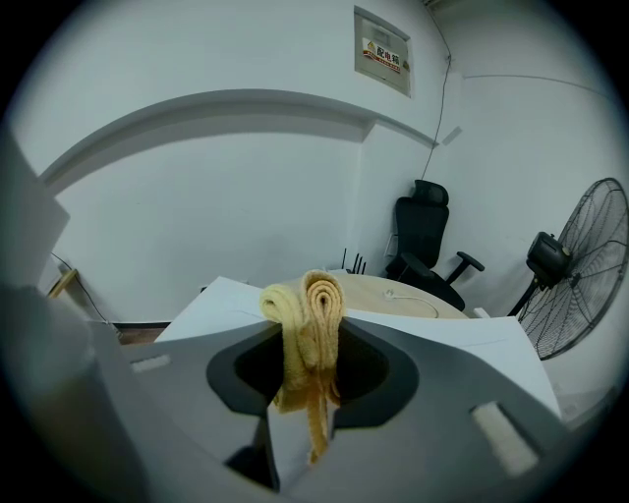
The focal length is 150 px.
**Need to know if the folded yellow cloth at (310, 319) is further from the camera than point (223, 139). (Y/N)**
N

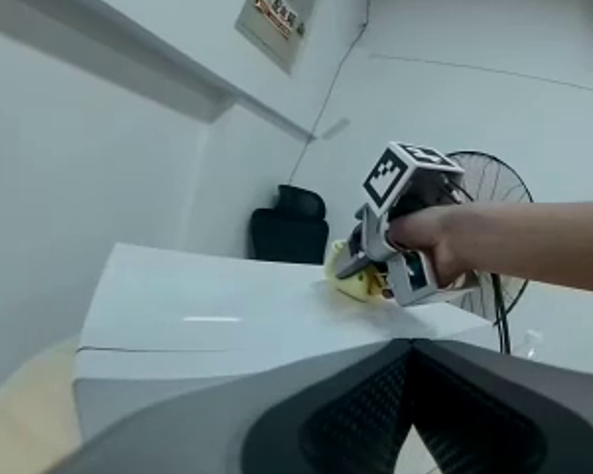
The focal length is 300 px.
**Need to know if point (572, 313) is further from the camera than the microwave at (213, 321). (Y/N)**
Y

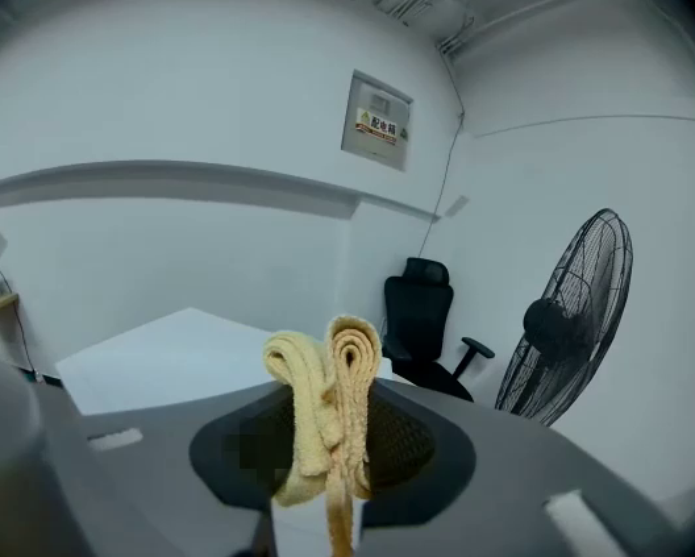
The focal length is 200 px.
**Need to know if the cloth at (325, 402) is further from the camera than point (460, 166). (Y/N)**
N

